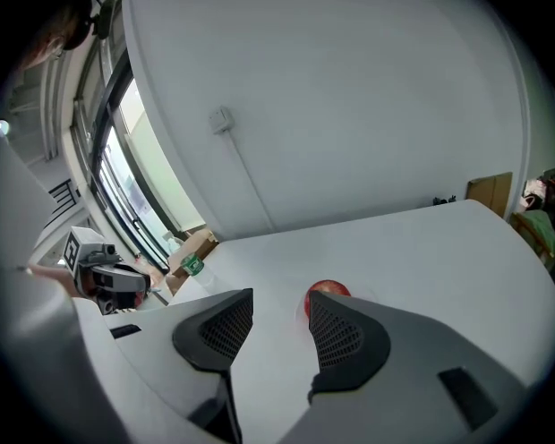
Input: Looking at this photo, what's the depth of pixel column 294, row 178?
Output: around 50.2 cm
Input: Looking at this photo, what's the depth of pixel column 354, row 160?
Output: around 41.4 cm
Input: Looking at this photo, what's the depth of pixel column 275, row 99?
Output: around 36.2 cm
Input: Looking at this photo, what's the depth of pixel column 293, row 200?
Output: around 55.4 cm
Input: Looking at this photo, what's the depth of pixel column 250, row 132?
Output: around 43.9 cm
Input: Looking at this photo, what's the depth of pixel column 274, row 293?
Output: around 30.8 cm
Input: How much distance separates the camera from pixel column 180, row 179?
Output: around 59.3 cm
